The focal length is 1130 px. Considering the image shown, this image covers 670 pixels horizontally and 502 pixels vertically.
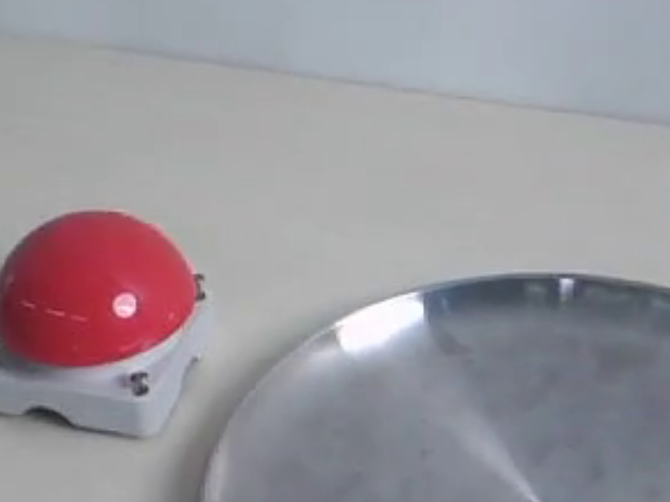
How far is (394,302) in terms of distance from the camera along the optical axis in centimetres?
55.1

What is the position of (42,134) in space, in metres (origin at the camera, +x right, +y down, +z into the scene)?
(-0.189, -0.075, 0.726)

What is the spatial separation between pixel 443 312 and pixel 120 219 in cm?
16.7

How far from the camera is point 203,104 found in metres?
0.75

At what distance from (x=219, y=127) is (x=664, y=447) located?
350 millimetres

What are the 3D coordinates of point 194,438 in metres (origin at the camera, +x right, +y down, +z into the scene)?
(-0.061, 0.081, 0.487)

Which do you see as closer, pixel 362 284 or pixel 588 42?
pixel 362 284

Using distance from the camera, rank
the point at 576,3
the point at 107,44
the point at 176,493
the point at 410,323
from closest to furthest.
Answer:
the point at 176,493
the point at 410,323
the point at 576,3
the point at 107,44

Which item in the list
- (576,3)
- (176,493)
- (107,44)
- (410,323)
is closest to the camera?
(176,493)

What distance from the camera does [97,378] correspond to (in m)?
0.47

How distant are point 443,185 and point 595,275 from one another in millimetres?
114

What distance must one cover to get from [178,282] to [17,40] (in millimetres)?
438

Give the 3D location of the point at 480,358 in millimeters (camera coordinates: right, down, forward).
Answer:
(68, 51, 544)

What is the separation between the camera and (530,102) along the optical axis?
2.421 feet

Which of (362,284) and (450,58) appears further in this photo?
(450,58)

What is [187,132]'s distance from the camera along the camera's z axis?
716mm

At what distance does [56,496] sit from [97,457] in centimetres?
2.5

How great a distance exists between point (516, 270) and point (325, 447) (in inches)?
6.19

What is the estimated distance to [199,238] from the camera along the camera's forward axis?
61.6 centimetres

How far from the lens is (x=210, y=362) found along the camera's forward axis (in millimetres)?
528

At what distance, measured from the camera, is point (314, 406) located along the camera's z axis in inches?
19.71

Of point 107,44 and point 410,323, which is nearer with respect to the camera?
point 410,323

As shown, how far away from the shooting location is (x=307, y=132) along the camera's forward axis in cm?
70.6
